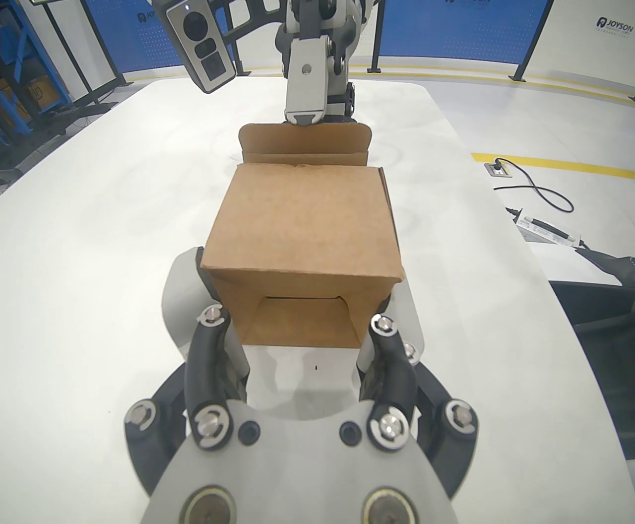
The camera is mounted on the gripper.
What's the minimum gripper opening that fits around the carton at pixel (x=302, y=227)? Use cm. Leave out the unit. 8.0
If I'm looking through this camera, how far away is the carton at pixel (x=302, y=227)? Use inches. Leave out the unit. 4.1
